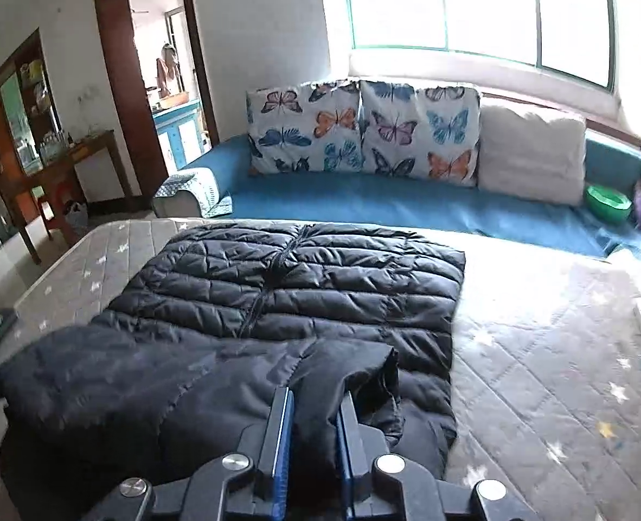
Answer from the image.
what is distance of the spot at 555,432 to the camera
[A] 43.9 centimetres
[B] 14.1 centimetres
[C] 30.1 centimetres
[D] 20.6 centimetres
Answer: [D] 20.6 centimetres
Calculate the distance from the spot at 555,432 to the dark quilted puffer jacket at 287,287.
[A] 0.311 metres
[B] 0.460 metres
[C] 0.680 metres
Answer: [A] 0.311 metres
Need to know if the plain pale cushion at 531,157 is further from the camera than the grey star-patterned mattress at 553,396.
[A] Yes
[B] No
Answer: [A] Yes
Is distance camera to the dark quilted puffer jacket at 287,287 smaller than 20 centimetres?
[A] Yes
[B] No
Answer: [B] No
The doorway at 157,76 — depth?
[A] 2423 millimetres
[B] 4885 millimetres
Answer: [A] 2423 millimetres
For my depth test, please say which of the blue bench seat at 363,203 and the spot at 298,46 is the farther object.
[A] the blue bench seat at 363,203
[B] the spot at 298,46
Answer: [B] the spot at 298,46
